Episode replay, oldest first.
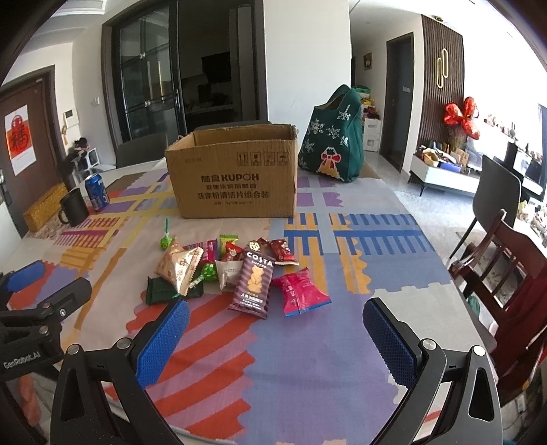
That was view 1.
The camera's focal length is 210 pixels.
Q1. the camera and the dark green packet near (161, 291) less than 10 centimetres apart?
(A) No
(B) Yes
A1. (A) No

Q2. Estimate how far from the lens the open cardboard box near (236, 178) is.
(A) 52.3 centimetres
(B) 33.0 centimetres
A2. (B) 33.0 centimetres

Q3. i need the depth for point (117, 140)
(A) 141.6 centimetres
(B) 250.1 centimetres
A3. (A) 141.6 centimetres

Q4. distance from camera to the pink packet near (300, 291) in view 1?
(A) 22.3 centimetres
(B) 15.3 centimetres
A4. (A) 22.3 centimetres

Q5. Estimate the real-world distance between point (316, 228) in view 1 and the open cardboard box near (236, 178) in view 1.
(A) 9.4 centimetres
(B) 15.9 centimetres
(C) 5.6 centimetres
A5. (B) 15.9 centimetres

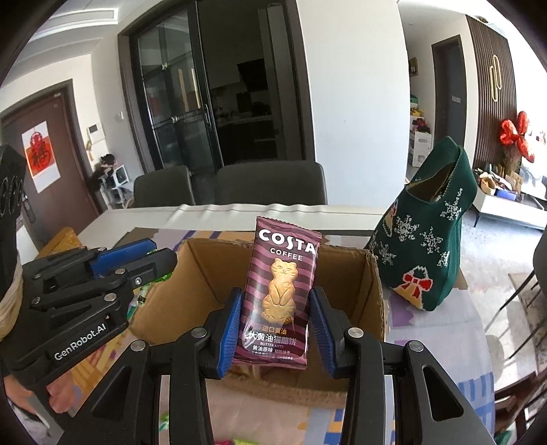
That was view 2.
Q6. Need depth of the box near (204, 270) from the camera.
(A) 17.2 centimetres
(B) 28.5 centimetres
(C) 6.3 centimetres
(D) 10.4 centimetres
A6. (B) 28.5 centimetres

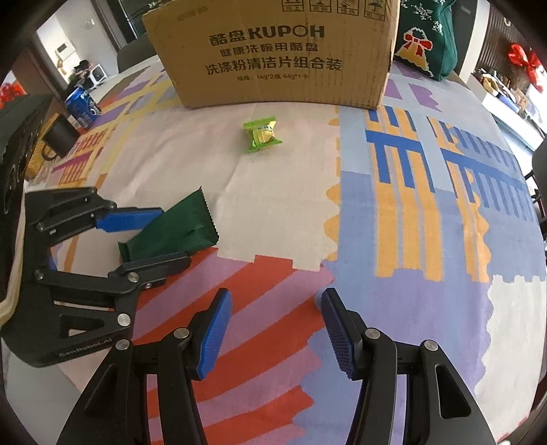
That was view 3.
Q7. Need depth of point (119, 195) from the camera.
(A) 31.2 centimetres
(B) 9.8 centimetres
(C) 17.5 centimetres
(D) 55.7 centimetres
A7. (C) 17.5 centimetres

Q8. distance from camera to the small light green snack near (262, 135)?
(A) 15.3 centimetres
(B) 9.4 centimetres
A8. (A) 15.3 centimetres

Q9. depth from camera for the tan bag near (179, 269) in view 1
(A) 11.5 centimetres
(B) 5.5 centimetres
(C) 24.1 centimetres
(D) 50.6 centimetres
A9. (C) 24.1 centimetres

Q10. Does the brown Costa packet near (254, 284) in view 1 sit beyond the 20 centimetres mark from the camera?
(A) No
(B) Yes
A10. (B) Yes

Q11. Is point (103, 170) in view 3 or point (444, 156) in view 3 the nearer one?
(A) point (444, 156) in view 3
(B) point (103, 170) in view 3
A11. (A) point (444, 156) in view 3

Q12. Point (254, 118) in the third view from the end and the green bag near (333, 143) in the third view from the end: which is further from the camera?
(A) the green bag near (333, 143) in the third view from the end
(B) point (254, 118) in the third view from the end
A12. (B) point (254, 118) in the third view from the end

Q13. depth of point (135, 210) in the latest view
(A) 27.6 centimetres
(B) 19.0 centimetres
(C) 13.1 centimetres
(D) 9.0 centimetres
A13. (C) 13.1 centimetres

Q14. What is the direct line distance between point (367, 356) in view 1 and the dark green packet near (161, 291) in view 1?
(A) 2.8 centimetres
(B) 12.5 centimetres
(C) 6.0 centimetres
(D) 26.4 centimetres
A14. (D) 26.4 centimetres

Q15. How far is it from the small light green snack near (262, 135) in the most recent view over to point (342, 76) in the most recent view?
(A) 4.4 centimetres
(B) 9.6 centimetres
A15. (B) 9.6 centimetres

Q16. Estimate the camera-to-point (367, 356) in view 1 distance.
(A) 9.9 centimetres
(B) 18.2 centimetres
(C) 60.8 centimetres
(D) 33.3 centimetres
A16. (B) 18.2 centimetres

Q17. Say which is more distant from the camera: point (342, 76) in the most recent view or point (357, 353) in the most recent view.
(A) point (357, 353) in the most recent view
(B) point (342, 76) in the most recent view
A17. (B) point (342, 76) in the most recent view

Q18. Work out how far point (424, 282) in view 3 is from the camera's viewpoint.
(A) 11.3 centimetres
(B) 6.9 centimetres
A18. (A) 11.3 centimetres

